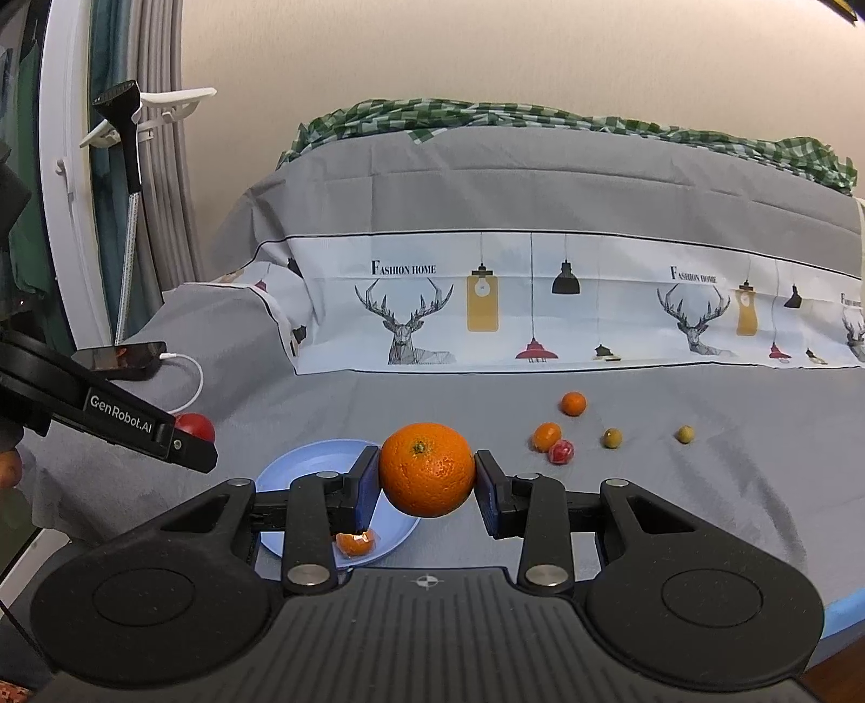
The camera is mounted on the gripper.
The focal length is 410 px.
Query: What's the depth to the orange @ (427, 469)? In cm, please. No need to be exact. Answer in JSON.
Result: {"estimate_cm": 12}
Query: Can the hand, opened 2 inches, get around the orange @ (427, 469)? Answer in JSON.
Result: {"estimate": true}
